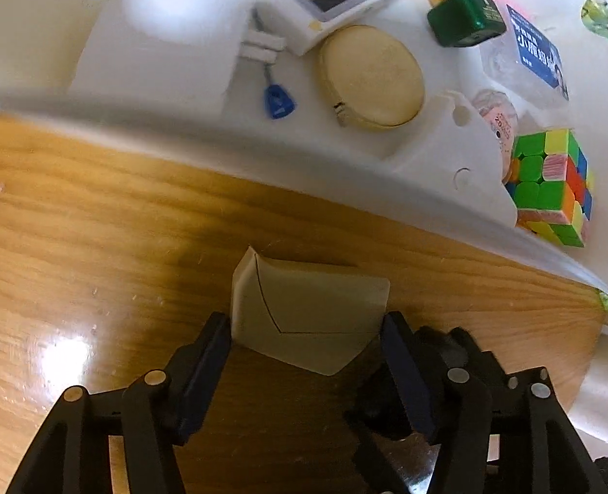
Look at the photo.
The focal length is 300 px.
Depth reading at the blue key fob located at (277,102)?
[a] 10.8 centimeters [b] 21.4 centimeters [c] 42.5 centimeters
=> [a]
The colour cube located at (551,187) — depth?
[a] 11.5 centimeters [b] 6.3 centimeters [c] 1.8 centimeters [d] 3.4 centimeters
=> [a]
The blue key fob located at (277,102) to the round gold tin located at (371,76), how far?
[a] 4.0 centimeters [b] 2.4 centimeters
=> [a]
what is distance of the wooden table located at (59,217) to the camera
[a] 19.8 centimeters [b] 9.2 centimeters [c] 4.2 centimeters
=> [b]
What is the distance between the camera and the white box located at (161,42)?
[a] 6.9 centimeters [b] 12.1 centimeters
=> [a]
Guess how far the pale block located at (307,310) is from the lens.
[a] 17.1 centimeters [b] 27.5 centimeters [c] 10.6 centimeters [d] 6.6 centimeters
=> [c]
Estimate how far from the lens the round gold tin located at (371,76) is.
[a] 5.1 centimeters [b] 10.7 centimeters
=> [b]
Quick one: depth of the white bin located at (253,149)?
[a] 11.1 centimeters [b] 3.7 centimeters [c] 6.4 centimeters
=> [a]
